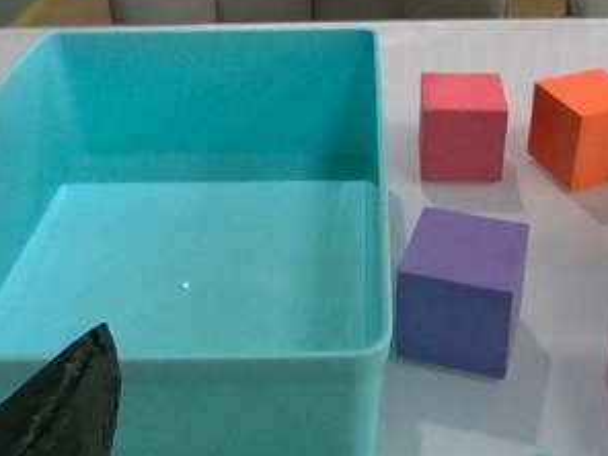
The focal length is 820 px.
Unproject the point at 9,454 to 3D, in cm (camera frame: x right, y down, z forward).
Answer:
(-2.7, 2.1, 8.1)

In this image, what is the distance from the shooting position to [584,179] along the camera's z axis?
0.564 m

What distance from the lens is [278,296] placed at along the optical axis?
49.6 cm

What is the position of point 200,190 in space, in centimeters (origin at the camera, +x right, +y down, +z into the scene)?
(-7.4, -2.8, 59.3)

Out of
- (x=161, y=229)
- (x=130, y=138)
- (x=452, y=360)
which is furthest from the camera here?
(x=130, y=138)

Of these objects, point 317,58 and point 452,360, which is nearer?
point 452,360

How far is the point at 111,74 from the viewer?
59.3cm

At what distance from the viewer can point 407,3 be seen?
99.5 centimetres

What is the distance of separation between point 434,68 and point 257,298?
1.160 ft

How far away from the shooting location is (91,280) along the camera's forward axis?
0.518 metres

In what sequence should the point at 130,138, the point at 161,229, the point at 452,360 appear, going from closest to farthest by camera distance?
the point at 452,360 < the point at 161,229 < the point at 130,138

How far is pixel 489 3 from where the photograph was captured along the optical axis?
3.000 feet

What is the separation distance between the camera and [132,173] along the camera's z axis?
614 mm

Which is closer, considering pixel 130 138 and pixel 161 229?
pixel 161 229

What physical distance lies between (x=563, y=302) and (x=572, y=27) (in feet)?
1.446

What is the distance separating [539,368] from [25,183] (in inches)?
13.37

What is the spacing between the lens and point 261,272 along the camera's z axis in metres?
0.515

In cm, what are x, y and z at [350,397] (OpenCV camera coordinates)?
(1.8, 6.4, 32.2)

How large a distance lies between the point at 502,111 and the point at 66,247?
0.302m

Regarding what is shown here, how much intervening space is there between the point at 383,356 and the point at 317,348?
0.147m

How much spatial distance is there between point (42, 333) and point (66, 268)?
5.9 cm

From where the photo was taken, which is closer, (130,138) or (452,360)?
(452,360)

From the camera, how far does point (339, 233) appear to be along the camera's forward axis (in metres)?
0.545
